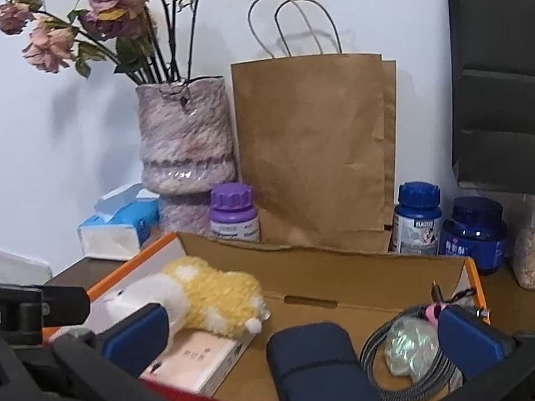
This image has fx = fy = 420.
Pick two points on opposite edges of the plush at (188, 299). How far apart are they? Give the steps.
Real size ≈ 6.3 cm
Edges: (187, 256), (189, 328)
Size in the image = √((189 - 187)² + (328 - 256)²) = 72 px
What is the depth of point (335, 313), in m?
0.42
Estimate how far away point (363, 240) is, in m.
0.51
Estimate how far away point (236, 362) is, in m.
0.34
